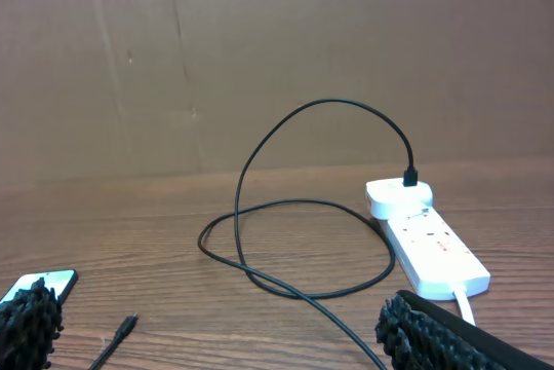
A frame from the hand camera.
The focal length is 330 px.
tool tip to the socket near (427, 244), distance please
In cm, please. My estimate: 32.1 centimetres.
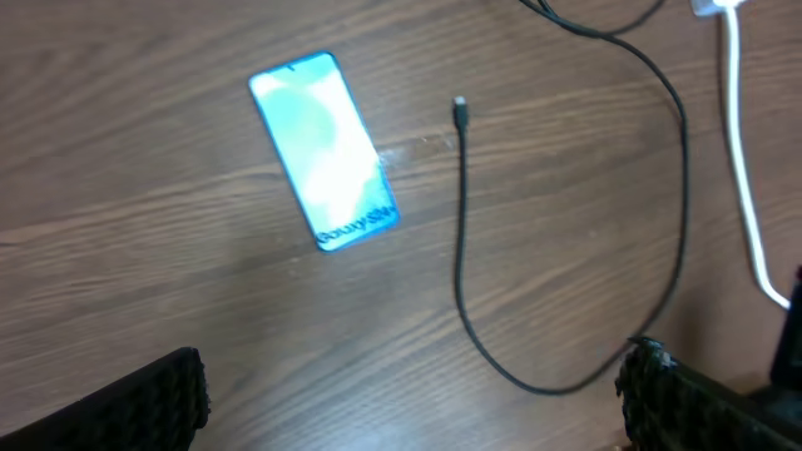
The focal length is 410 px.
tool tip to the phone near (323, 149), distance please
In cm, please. My estimate: 27.3 centimetres.
